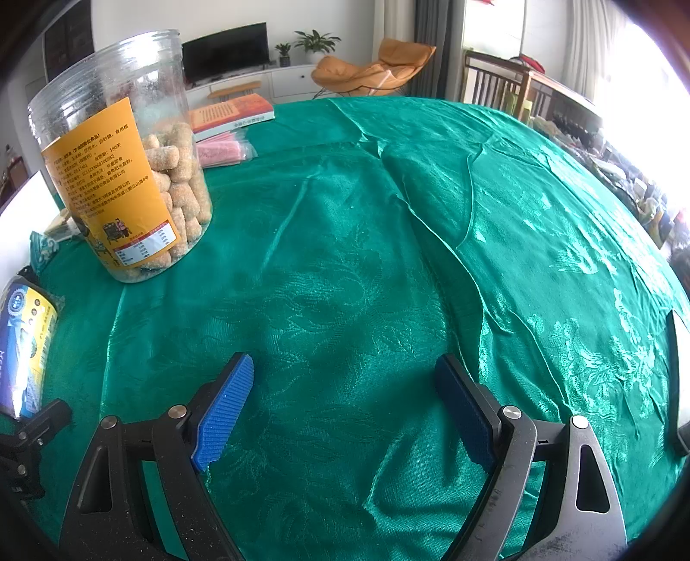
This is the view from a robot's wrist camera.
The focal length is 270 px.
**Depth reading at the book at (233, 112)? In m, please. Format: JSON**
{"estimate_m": 0.323}

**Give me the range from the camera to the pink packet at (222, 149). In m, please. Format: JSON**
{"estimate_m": 0.228}

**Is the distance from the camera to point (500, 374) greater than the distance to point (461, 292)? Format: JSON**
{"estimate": false}

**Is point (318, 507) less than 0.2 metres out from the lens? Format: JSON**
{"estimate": true}

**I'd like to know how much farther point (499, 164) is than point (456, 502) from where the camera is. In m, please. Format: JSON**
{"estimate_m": 0.176}

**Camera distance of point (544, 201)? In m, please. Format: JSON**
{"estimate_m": 0.211}

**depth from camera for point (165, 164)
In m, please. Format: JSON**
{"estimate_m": 0.120}

